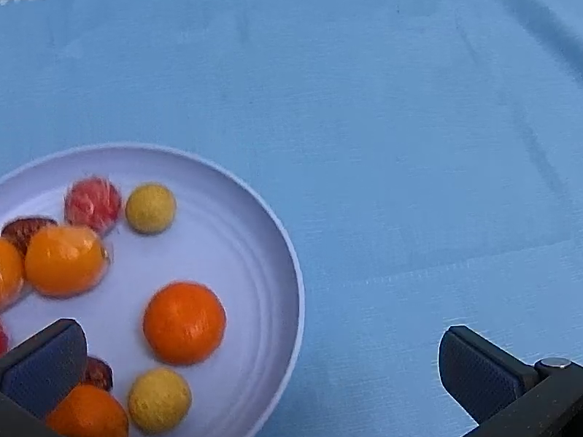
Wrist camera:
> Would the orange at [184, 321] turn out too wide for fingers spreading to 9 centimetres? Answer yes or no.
no
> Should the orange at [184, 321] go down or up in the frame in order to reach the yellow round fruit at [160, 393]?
down
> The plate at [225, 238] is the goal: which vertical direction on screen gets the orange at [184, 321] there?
up
